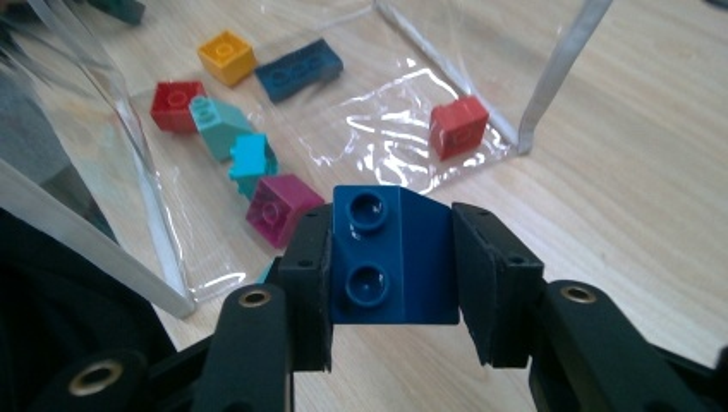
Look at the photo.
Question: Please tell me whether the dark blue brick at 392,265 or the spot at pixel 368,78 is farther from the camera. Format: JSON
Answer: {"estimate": "spot at pixel 368,78"}

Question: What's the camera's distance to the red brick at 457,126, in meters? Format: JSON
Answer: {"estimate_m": 0.230}

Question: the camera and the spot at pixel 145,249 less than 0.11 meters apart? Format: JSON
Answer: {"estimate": false}

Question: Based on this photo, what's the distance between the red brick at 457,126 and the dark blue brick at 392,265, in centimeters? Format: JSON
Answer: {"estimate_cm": 16.7}

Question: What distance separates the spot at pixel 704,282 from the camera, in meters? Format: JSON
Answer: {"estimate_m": 0.208}

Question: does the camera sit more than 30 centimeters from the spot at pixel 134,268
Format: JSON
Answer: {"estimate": false}

